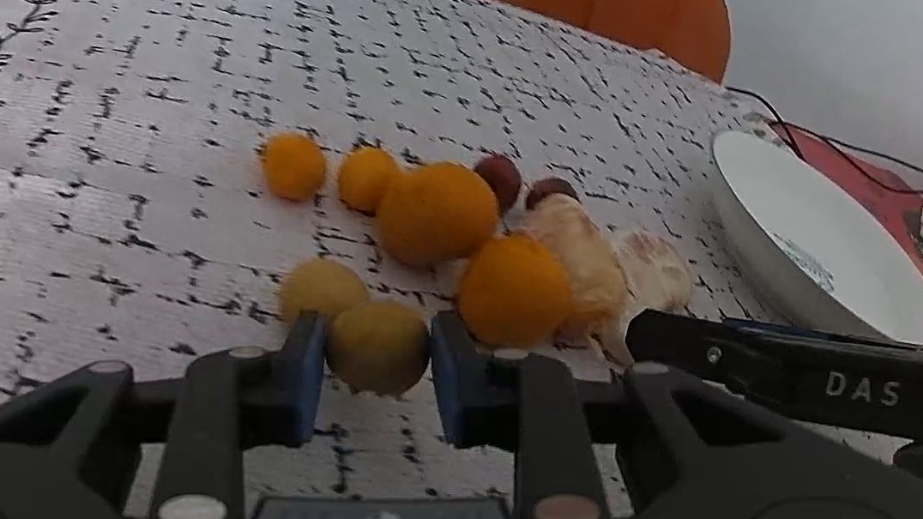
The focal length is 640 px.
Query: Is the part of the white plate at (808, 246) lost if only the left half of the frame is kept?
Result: Yes.
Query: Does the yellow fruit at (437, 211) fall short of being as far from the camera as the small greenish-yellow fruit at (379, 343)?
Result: No.
